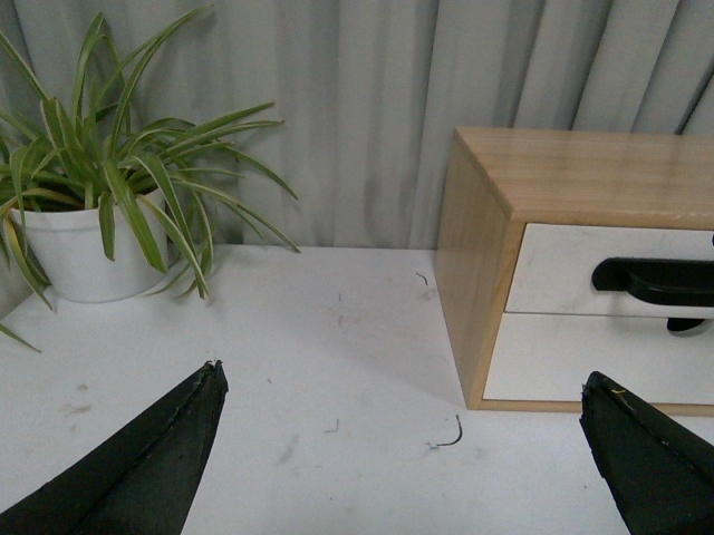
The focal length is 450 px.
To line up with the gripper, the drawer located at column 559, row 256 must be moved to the left in this image.
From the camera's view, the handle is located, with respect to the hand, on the right.
